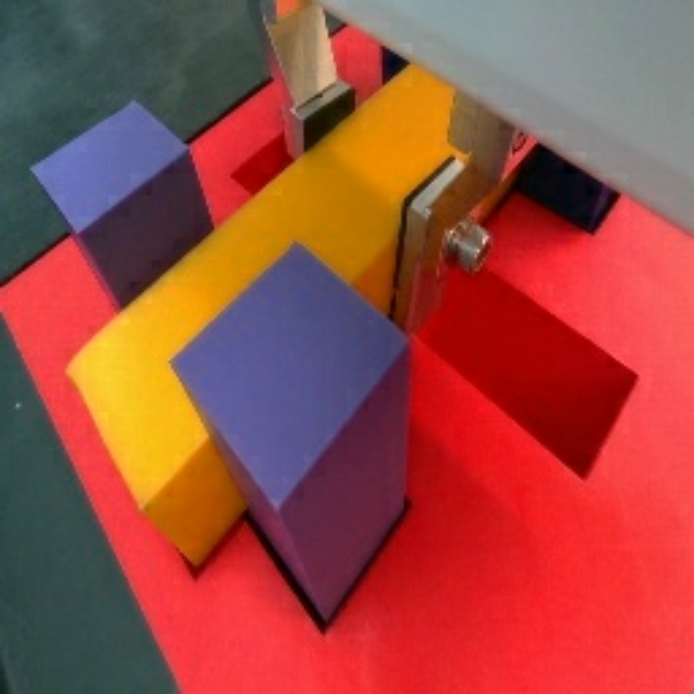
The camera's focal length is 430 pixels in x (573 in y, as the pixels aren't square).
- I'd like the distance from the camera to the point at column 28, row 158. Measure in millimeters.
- The point at column 28, row 158 appears at a camera distance of 259 mm.
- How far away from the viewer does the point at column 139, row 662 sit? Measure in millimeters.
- Measured from the camera, the point at column 139, row 662 is 152 mm away.
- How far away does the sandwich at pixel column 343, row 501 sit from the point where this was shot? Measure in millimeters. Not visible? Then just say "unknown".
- unknown
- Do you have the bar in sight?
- yep
